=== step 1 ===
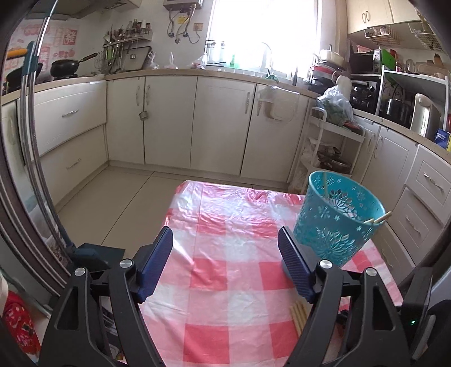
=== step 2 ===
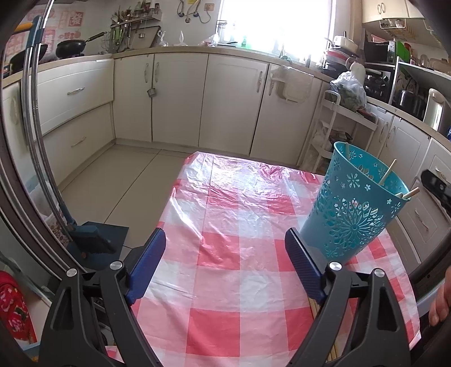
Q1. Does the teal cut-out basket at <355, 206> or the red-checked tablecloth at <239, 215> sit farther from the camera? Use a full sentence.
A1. Between the teal cut-out basket at <355, 206> and the red-checked tablecloth at <239, 215>, the greater distance from the camera belongs to the red-checked tablecloth.

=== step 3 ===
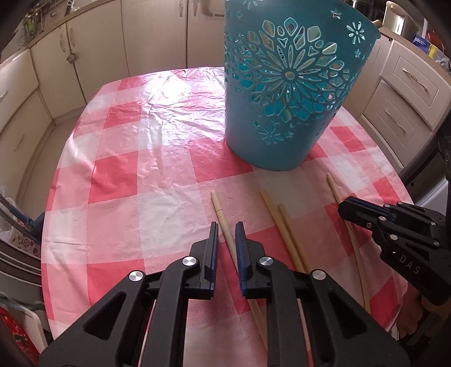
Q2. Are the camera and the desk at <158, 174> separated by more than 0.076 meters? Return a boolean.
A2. True

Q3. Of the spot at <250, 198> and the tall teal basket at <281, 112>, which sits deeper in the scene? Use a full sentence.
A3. Measured from the camera, the farther of the spot at <250, 198> and the tall teal basket at <281, 112> is the spot at <250, 198>.

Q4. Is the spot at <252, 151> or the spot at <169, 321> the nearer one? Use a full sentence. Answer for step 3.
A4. Of the spot at <252, 151> and the spot at <169, 321>, the one in front from the camera's view is the spot at <169, 321>.

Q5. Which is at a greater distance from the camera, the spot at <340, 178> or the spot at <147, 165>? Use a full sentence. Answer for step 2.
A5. Given the spot at <340, 178> and the spot at <147, 165>, the farther one from the lens is the spot at <147, 165>.

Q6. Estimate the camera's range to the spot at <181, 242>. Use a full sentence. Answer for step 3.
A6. The z-distance from the camera to the spot at <181, 242> is 0.121 meters.

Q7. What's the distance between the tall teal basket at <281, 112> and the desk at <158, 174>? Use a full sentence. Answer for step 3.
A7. distance from the tall teal basket at <281, 112> to the desk at <158, 174> is roughly 0.118 meters

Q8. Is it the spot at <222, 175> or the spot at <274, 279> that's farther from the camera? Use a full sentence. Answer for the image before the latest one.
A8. Given the spot at <222, 175> and the spot at <274, 279>, the farther one from the lens is the spot at <222, 175>.

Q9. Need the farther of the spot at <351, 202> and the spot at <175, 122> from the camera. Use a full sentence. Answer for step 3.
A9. Seen from the camera, of the spot at <351, 202> and the spot at <175, 122> the further one is the spot at <175, 122>.

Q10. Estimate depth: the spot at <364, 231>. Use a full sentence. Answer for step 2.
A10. Along the camera's viewing axis, the spot at <364, 231> is 0.142 meters out.

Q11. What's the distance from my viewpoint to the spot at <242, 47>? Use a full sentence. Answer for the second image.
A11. The distance between the camera and the spot at <242, 47> comes out to 1.208 meters.

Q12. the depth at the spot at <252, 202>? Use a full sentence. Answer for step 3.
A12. The scene depth at the spot at <252, 202> is 0.147 meters.

